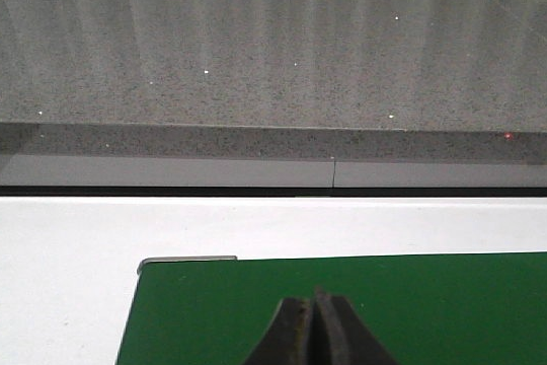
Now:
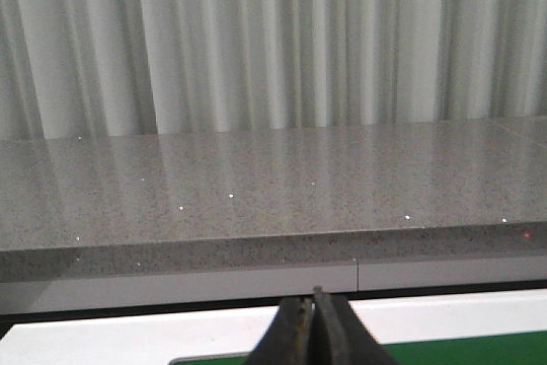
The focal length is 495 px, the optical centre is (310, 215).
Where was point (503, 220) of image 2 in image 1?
[488, 127]
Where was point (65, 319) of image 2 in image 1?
[33, 194]
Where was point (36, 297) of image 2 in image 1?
[0, 170]
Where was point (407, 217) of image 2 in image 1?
[391, 116]
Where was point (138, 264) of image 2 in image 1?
[106, 145]
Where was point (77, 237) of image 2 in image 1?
[39, 111]
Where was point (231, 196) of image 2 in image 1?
[206, 72]
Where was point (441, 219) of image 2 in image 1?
[425, 121]
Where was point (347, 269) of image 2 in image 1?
[324, 165]
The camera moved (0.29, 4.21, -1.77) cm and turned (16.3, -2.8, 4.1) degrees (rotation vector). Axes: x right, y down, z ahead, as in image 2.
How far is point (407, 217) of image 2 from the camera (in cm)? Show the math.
Match in image 1: (391, 116)
Lens distortion: small
Without the rotation = (391, 116) rotated by (-16.3, 2.8, -4.1) degrees = (412, 252)
Disparity in y = 252 − 217 = 35 px
Pixels from centre = 252 − 215 = 37 px
Depth = (focal length × move down − pixels from centre × move ahead) ÷ disparity = (495 × 4.21 − 37 × (-1.77)) ÷ 35 = (2083.95 − (-65.49)) ÷ 35 = 2149.44 ÷ 35 = 61.4 cm
